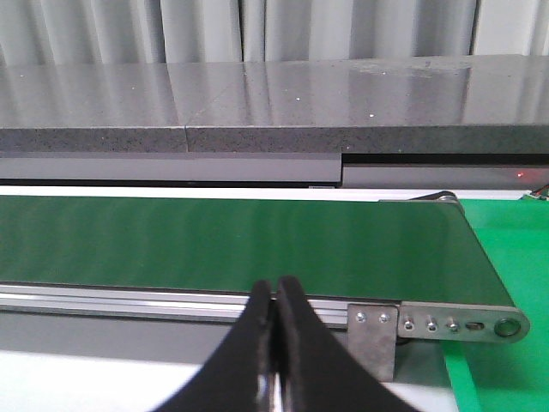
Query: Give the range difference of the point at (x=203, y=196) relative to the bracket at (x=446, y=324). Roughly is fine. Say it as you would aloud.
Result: Three hundred thirty millimetres.
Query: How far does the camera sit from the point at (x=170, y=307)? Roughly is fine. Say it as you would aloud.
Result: Three hundred thirteen millimetres.
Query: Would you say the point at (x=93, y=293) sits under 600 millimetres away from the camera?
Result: Yes.
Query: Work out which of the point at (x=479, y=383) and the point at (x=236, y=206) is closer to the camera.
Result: The point at (x=479, y=383).
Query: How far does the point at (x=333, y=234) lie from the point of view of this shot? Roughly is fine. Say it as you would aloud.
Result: Three hundred sixty-eight millimetres.
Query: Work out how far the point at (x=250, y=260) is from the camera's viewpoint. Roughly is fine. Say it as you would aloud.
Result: Three hundred thirty-nine millimetres.
